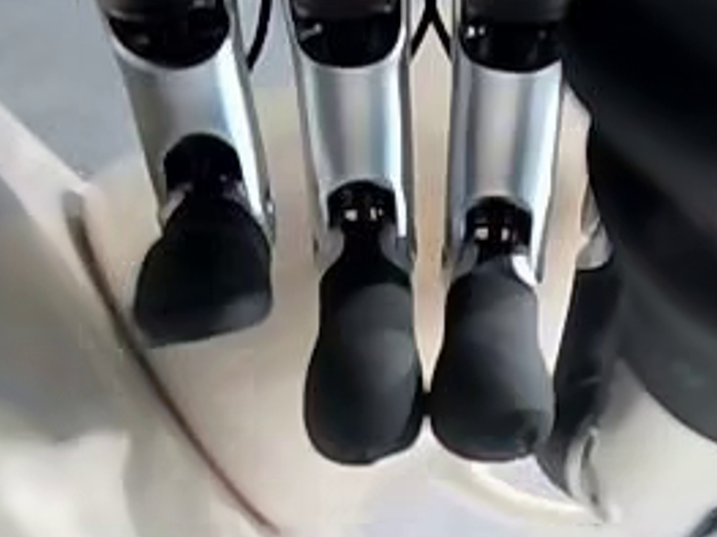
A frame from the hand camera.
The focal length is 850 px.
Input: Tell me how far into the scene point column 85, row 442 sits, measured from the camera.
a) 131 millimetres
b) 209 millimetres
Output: a
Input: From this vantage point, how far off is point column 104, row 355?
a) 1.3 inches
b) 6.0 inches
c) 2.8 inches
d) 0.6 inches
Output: b
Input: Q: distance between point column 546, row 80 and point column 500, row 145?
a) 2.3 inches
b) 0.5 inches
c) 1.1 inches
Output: b
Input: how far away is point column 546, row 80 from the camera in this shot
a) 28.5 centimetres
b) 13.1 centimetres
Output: b
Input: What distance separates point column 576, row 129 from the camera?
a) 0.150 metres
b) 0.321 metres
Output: a
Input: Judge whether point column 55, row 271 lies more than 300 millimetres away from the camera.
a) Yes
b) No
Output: b
